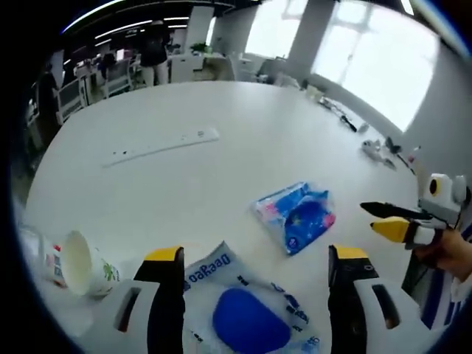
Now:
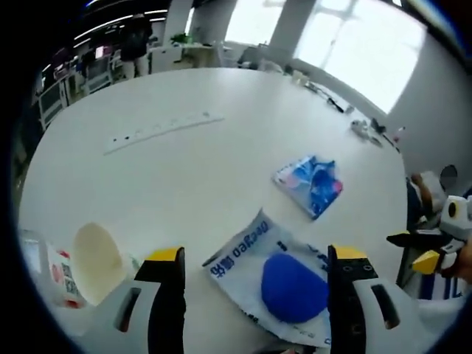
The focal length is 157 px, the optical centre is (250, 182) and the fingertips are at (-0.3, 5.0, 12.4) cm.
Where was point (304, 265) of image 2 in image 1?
[263, 304]
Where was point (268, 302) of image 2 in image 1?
[219, 334]
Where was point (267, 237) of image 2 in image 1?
[227, 270]
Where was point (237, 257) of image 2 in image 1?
[194, 282]
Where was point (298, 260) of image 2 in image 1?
[257, 298]
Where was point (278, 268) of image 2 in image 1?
[233, 303]
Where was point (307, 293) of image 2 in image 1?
[262, 331]
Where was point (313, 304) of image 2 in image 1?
[268, 342]
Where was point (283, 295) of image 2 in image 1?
[236, 329]
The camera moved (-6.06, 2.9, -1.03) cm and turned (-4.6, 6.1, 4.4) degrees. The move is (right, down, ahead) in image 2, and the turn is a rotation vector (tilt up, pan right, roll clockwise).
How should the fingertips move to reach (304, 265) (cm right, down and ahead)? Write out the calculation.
Match in image 1: (263, 304)
Lens distortion: large, but it has little effect on this depth
Without the rotation = (263, 304) rotated by (4.6, -6.1, -4.4) degrees = (254, 284)
Disparity in x = 254 - 304 = -50 px
Pixels from centre = 254 - 250 = 4 px
Depth = (focal length * move right - pixels from centre * move ahead) / disparity = (157 * (-6.06) - 4 * (-1.03)) / (-50) = (-951.42 - (-4.12)) / (-50) = -947.3 / (-50) = 18.9 cm
Right of the camera ~ 7.5 cm
Down from the camera ~ 11.7 cm
Offset = (right, down, depth) - fingertips = (7.5, 11.7, 18.9) - (-0.3, 5.0, 12.4) = (7.8, 6.7, 6.5) cm
Between the fingers? no
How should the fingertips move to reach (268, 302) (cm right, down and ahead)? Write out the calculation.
Match in image 1: (219, 334)
Lens distortion: too large to triangulate
Depth ~ 13.9 cm
Right of the camera ~ 2.1 cm
Down from the camera ~ 13.7 cm
Offset = (right, down, depth) - fingertips = (2.1, 13.7, 13.9) - (-0.3, 5.0, 12.4) = (2.4, 8.7, 1.5) cm
Between the fingers? no
